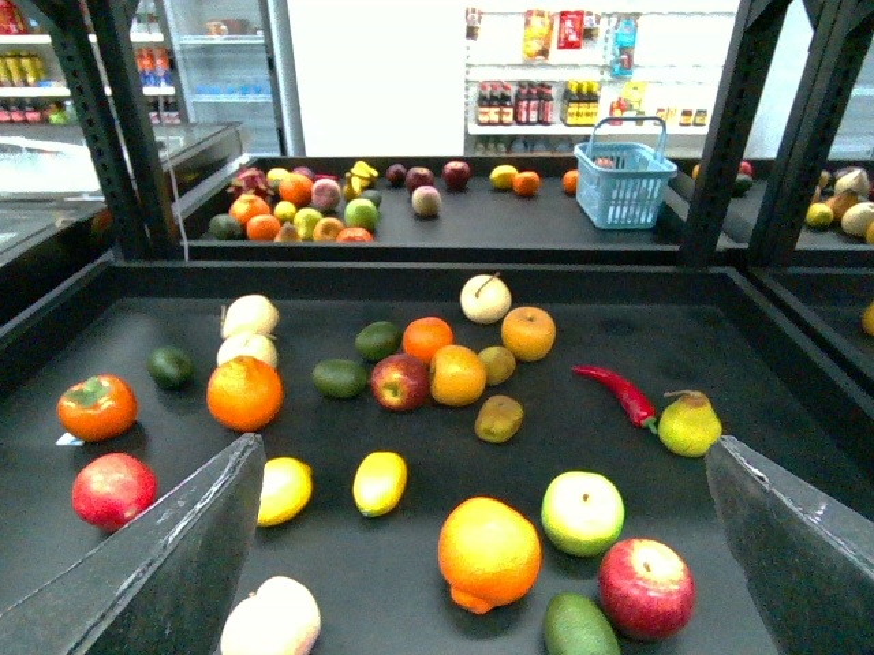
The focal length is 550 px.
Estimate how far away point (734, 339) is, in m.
0.954
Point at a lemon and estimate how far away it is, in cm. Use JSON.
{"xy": [284, 489], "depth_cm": 59.5}
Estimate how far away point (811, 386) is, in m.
0.788
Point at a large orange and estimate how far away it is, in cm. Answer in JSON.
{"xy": [489, 553], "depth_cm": 48.5}
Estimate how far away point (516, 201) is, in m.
1.764
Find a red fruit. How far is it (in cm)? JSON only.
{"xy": [112, 489], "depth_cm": 56.3}
